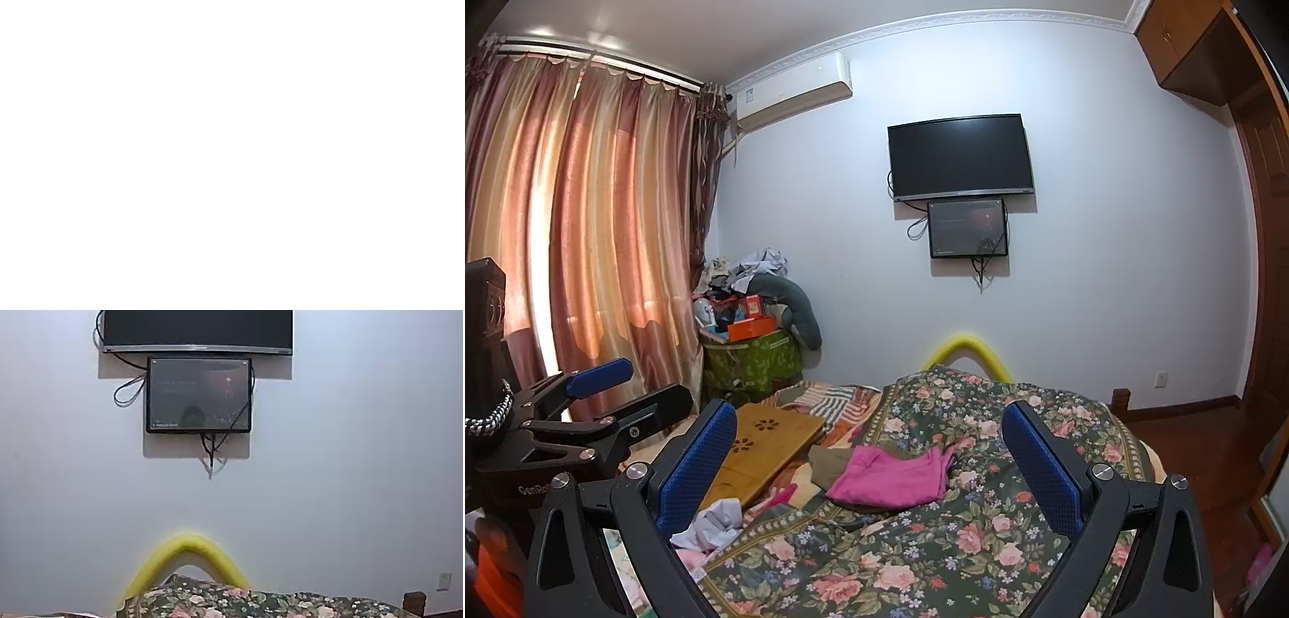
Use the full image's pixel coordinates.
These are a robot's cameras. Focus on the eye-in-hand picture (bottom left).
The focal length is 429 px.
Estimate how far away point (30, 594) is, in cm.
166.4
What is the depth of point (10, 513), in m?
1.580
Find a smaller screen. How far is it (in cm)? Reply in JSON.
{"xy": [199, 393], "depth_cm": 154.6}
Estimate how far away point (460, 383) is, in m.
1.803
